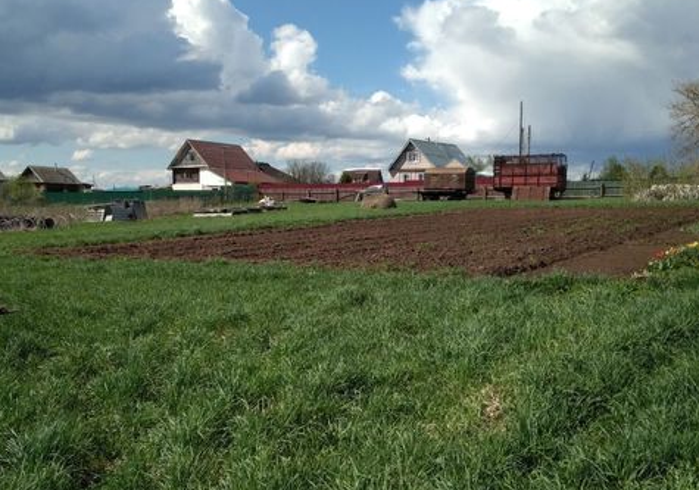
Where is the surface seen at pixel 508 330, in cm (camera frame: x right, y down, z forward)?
(149, 80, 593)

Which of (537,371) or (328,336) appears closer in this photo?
(537,371)

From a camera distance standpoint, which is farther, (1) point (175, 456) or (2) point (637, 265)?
(2) point (637, 265)

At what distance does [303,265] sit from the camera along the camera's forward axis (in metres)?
13.0

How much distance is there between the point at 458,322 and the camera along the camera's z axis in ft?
21.1

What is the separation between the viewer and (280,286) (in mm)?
9864

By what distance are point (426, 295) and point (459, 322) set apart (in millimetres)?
1805

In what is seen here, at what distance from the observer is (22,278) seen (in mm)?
11000

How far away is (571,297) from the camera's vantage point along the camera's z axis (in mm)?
7812

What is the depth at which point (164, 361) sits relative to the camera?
5.80m

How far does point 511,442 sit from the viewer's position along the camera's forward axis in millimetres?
3571

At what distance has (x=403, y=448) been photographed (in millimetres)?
3606

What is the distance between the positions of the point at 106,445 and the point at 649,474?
3223mm

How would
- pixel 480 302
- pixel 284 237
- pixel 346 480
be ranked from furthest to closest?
pixel 284 237, pixel 480 302, pixel 346 480

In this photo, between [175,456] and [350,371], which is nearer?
[175,456]

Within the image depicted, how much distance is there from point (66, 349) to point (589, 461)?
16.4ft

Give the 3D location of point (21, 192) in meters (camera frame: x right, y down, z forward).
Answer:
(-31.01, -5.00, 59.15)

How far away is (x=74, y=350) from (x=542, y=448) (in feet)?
15.0

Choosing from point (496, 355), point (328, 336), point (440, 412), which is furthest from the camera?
point (328, 336)

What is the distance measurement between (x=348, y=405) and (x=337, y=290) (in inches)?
169

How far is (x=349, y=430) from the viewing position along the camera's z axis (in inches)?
157

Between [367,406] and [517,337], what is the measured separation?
76.1 inches

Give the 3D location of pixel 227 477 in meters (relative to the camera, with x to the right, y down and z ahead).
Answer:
(-0.67, 1.27, 3.45)
